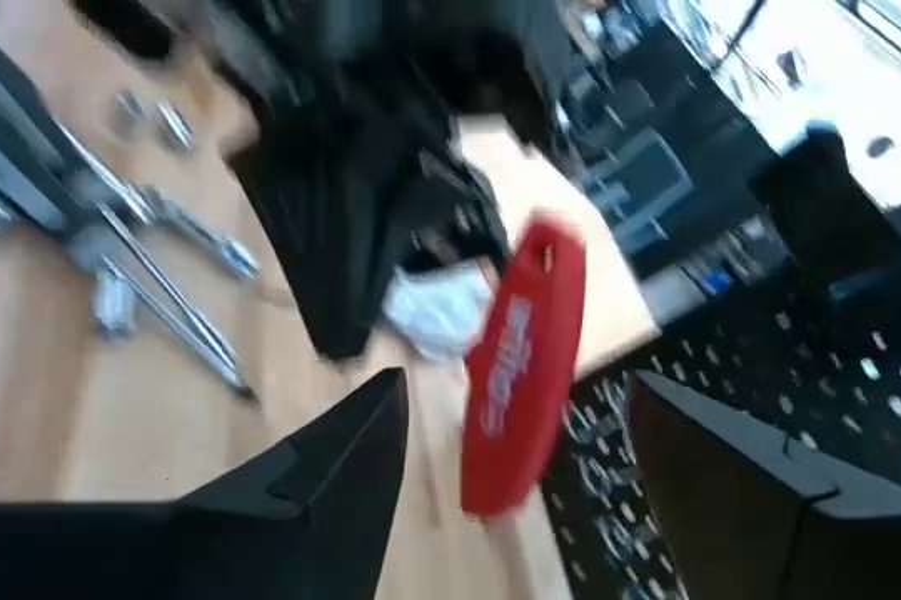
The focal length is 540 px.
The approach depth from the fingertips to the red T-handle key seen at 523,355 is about 0.9in.
